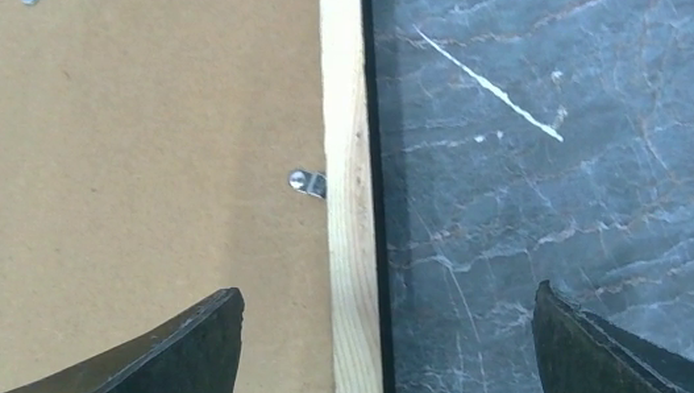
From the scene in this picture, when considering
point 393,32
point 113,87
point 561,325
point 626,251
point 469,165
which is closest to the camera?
point 561,325

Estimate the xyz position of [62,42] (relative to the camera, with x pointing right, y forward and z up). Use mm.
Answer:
(-120, 256, 65)

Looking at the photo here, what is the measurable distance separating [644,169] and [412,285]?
0.283 ft

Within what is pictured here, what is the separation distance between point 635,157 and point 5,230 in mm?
243

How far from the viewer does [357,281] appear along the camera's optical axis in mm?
185

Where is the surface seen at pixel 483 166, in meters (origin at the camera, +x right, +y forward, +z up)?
(0.048, 0.196, 0.010)

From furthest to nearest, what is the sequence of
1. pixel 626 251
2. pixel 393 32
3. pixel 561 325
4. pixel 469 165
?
pixel 393 32 → pixel 469 165 → pixel 626 251 → pixel 561 325

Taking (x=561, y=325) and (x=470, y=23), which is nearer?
(x=561, y=325)

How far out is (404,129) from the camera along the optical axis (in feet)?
0.681

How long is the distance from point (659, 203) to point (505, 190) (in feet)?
0.163

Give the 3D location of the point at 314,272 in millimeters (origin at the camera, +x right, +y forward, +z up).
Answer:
(-11, 202, -27)

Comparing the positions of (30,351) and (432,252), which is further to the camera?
(30,351)

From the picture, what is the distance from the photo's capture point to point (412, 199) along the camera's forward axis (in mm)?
200

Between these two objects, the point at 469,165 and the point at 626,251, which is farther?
the point at 469,165

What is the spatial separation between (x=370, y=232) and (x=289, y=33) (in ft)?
0.289

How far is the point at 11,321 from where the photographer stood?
0.231 metres

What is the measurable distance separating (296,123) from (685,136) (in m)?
0.135

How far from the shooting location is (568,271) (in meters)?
0.181

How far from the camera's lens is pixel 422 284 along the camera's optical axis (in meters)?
0.192

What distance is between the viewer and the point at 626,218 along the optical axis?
180mm

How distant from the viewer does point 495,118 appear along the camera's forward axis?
0.199 metres

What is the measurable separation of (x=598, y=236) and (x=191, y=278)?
145 mm

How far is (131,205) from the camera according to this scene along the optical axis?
229 millimetres
